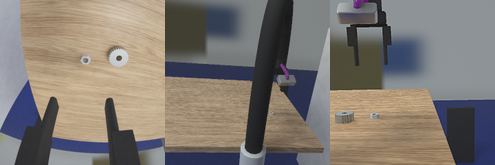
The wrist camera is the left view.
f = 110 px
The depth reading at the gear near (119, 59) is 21.8 centimetres.
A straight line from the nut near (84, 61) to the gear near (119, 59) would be 7.8 centimetres long.
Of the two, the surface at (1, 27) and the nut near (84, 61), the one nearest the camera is the nut near (84, 61).
